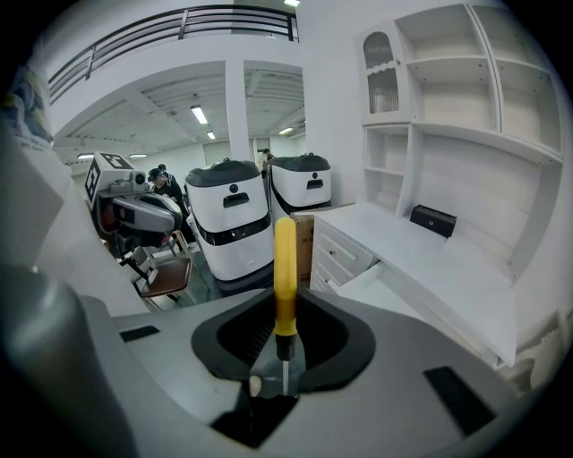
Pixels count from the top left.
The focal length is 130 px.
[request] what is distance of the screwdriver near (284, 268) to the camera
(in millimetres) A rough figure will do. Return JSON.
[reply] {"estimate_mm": 100}
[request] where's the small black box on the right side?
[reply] It's on the white desk, under the shelves.
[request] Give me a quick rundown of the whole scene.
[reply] A wide-angle wrist view shows a yellow-handled tool at the gripper in the foreground. On the right is a white desk with drawers and a shelving hutch, and behind it are two big white and black machines. Further left there's a brown-seated chair, other robotic-looking equipment and a person in dark clothes, with a railing up above.
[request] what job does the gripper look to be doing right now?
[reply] Holding a screwdriver
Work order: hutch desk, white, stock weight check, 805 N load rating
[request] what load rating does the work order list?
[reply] 805 N
